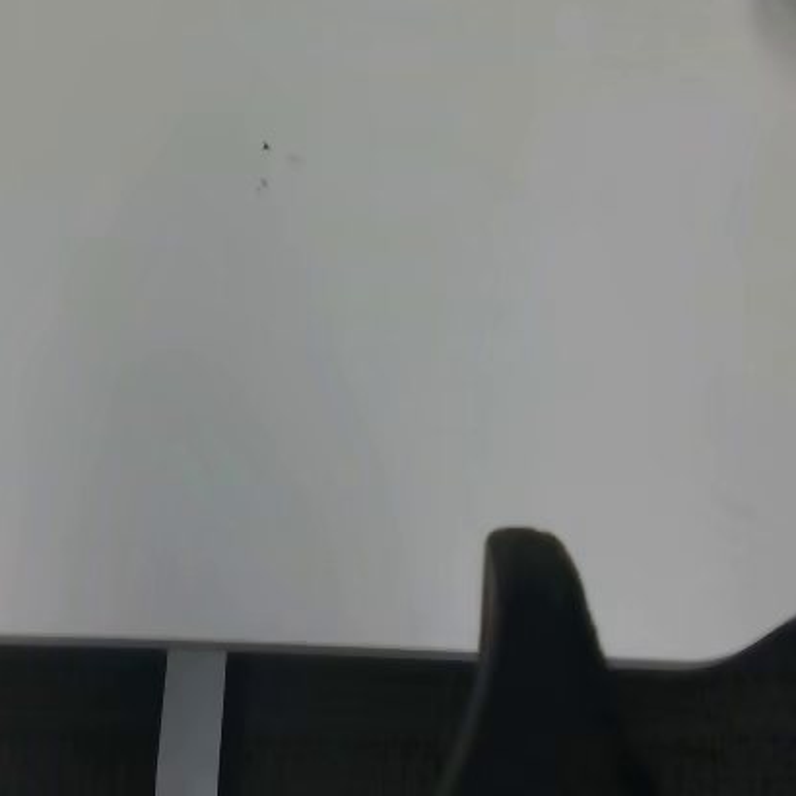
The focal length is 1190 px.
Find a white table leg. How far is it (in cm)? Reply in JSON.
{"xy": [197, 719], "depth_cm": 129.4}
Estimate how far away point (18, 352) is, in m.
0.540
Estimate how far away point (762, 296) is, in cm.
55.0
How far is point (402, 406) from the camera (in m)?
0.526
